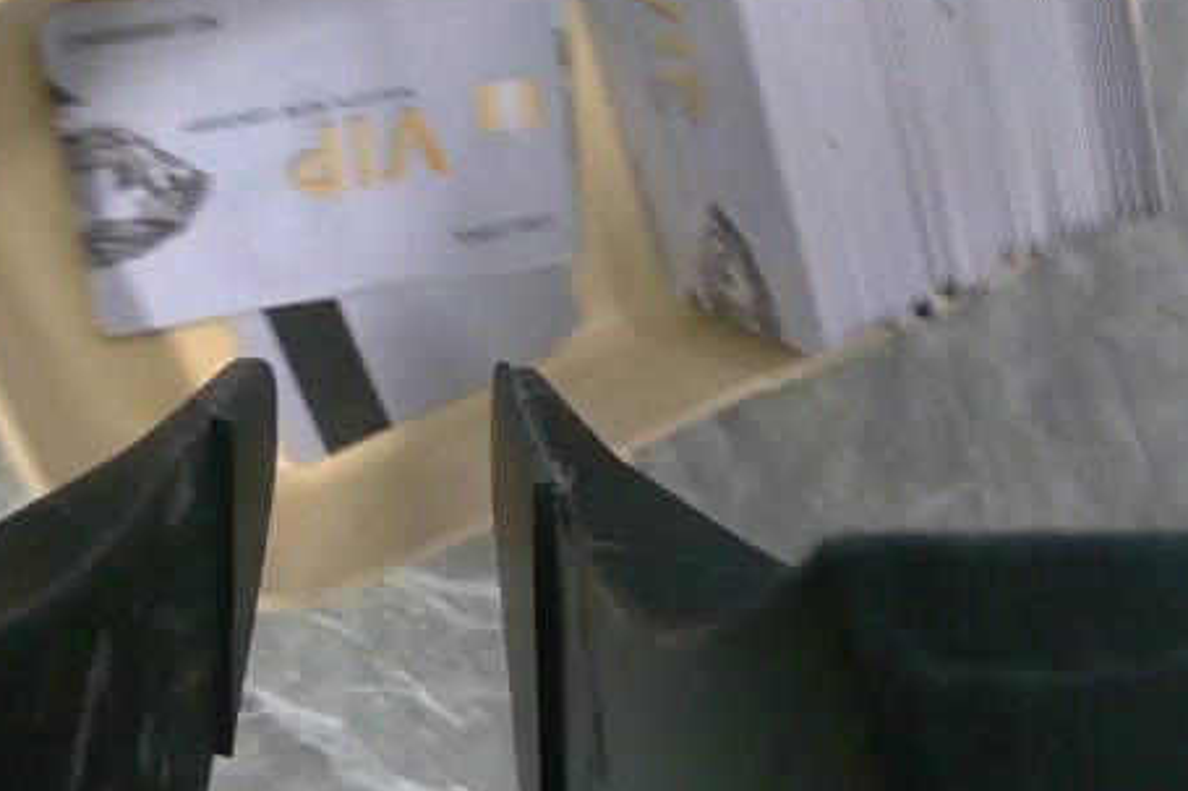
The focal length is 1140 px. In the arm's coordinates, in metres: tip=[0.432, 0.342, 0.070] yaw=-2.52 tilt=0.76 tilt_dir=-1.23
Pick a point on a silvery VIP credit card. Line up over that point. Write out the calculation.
Silvery VIP credit card: pixel (317, 121)
Going straight down, the gripper lands at: (319, 309)
Error right in the image ≈ 0.000 m
Error up in the image ≈ 0.033 m
Image right, in the arm's axes = (cos(yaw), sin(yaw)) = (cos(-2.52), sin(-2.52)) = (-0.813, -0.582)
Image up, in the arm's axes = (-sin(yaw), cos(yaw)) = (0.582, -0.813)
Move = error right * image right + error up * image up = 0.000 * (-0.813, -0.582) + 0.033 * (0.582, -0.813) = (0.019, -0.027) m
Target = tip + move = (0.432, 0.342) + (0.019, -0.027) = (0.451, 0.315) m
Length of the move = sqrt(0.019^2 + (-0.027)^2) = 0.033 m
Lined up before the move (within 0.02 m)? 0.033 >= 0.02, so no
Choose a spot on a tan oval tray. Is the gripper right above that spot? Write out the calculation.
Tan oval tray: pixel (654, 364)
Going straight down, the gripper lands at: (319, 309)
Error right in the image ≈ 0.058 m
Error up in the image ≈ -0.011 m
Image right, in the arm's axes = (cos(yaw), sin(yaw)) = (cos(-2.52), sin(-2.52)) = (-0.813, -0.582)
Image up, in the arm's axes = (-sin(yaw), cos(yaw)) = (0.582, -0.813)
Move = error right * image right + error up * image up = 0.058 * (-0.813, -0.582) + (-0.011) * (0.582, -0.813) = (-0.054, -0.025) m
Target = tip + move = (0.432, 0.342) + (-0.054, -0.025) = (0.378, 0.317) m
Length of the move = sqrt((-0.054)^2 + (-0.025)^2) = 0.060 m
Lined up (within 0.02 m)? 0.060 >= 0.02, so no
